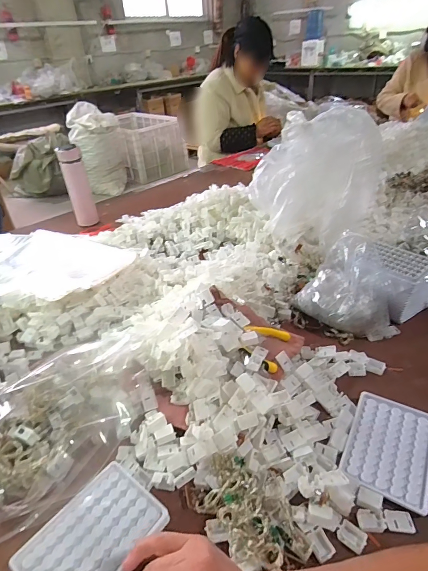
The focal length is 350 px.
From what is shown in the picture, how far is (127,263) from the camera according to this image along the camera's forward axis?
71.6 cm

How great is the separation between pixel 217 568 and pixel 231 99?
1.806 metres

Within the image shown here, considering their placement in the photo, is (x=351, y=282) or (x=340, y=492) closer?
(x=340, y=492)

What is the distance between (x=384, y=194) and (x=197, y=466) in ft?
2.806

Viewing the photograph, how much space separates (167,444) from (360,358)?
0.324 metres

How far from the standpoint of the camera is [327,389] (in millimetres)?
521

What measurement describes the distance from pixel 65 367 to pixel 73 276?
0.215 m

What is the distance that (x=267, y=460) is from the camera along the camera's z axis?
427mm

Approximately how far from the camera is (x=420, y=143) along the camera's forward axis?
3.828ft

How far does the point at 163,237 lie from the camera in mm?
954

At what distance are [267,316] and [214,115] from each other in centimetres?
143.7

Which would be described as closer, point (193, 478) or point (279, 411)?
point (193, 478)

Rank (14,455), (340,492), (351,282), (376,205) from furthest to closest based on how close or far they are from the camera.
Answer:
1. (376,205)
2. (351,282)
3. (14,455)
4. (340,492)

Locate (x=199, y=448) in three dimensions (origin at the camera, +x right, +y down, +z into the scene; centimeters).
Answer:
(-1.8, 19.6, 42.5)

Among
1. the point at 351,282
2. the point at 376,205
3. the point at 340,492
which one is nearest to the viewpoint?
the point at 340,492

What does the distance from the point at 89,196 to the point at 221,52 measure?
3.777 ft

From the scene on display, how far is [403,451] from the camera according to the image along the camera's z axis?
0.434m

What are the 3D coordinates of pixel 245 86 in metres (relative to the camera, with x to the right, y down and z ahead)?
(0.153, -0.970, 1.720)

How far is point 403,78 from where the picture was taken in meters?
1.924

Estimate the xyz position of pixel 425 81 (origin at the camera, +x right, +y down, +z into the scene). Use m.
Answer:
(1.059, -1.025, 1.774)

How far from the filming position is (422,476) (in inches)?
16.10

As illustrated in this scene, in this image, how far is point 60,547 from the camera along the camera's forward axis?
1.173ft

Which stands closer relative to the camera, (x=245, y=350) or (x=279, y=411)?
(x=279, y=411)
